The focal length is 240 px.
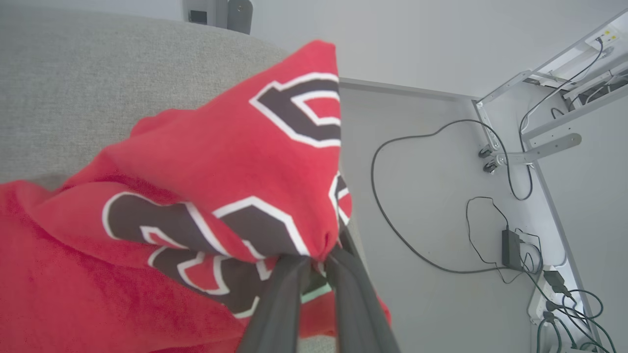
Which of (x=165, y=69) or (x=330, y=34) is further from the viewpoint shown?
(x=330, y=34)

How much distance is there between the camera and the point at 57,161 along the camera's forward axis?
17.8cm

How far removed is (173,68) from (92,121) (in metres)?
0.098

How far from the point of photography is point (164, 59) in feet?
0.842

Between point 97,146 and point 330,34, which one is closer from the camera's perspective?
point 97,146

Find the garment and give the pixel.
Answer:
(196, 162)

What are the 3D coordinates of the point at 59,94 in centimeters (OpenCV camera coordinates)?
(-22.3, -7.3, 19.9)

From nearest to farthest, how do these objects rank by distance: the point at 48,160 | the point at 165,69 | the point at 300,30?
1. the point at 48,160
2. the point at 165,69
3. the point at 300,30

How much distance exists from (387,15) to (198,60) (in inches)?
21.10

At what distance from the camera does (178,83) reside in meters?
0.251

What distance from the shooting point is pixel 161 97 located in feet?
0.775

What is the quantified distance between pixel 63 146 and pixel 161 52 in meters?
0.138

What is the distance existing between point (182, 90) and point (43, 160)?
0.422 ft

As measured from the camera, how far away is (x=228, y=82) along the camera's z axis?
0.911 ft

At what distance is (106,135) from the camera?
20.1cm

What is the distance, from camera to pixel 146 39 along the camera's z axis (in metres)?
0.257

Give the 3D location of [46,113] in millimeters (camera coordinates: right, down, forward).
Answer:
(-223, -53, 189)

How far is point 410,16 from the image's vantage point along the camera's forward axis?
0.627m
